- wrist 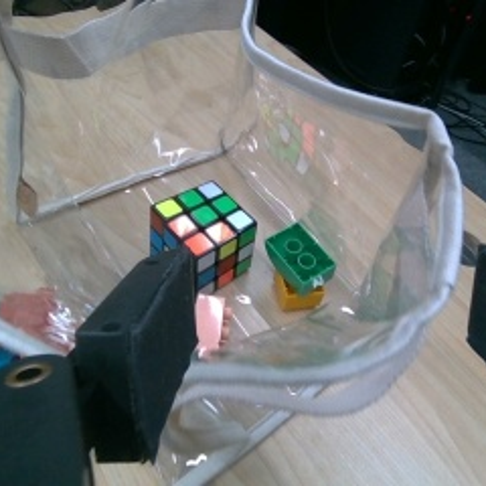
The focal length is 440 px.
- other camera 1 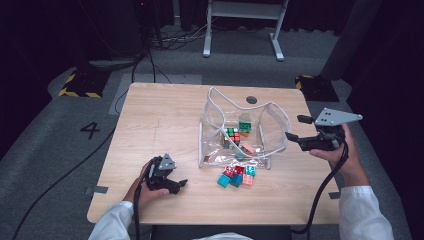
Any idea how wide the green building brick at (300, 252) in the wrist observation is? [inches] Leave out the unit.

2.1

